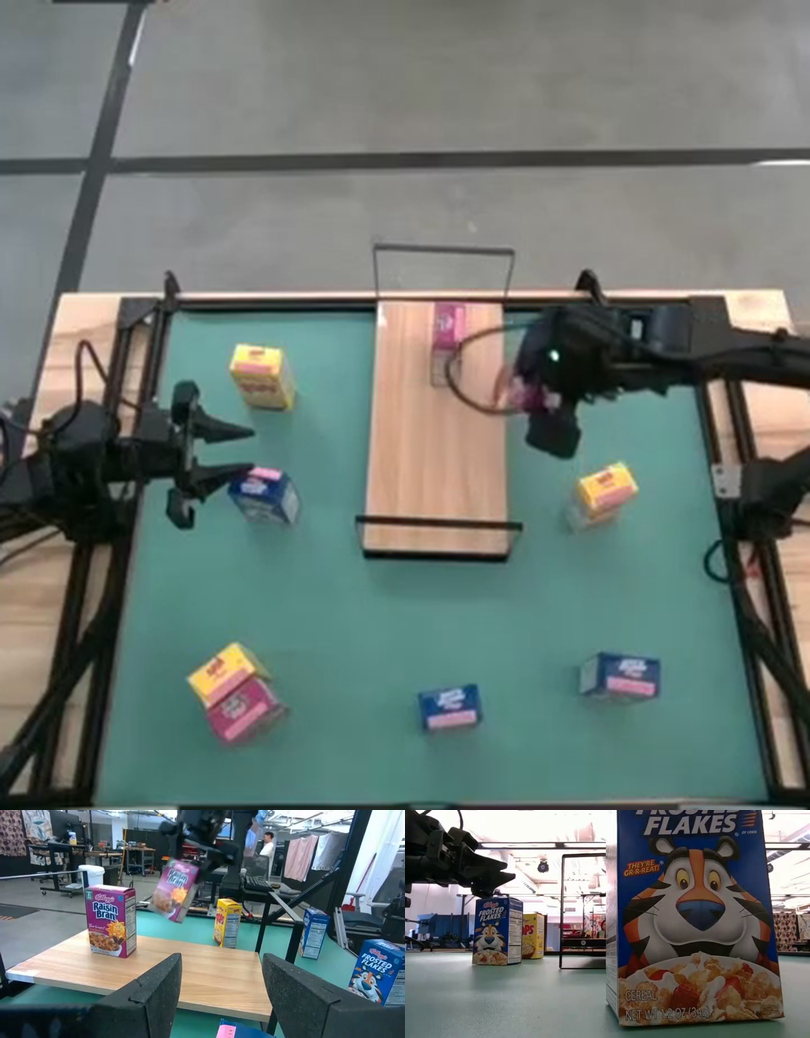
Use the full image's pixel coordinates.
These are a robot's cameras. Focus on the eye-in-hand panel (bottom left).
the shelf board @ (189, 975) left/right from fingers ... Left 4 centimetres
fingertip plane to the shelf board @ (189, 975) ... 19 centimetres
